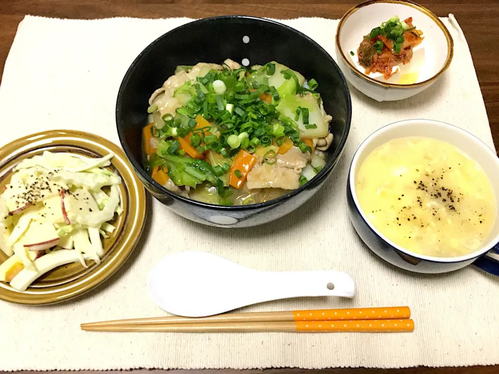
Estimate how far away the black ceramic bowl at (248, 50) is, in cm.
36.5
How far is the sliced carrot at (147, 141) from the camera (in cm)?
36.6
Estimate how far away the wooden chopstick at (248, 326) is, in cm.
32.6
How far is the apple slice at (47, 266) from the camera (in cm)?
33.1
